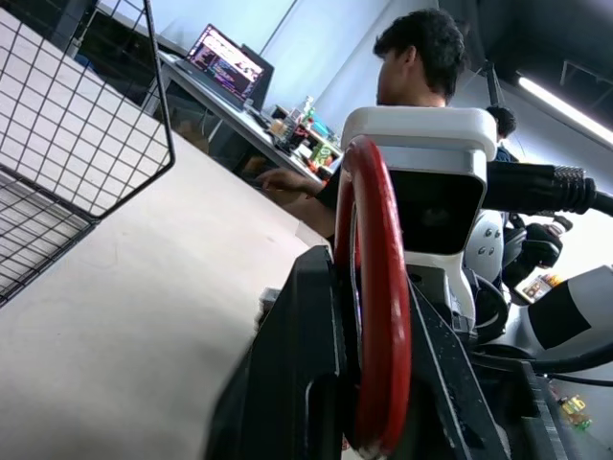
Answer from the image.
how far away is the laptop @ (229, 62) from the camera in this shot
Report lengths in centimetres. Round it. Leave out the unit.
162
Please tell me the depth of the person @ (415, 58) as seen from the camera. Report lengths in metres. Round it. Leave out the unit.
0.86
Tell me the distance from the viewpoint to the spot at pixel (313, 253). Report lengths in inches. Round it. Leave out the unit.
4
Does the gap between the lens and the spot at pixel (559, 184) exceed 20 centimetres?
No.
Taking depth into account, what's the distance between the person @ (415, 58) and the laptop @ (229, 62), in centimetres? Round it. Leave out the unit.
101
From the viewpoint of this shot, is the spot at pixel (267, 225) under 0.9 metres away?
Yes.
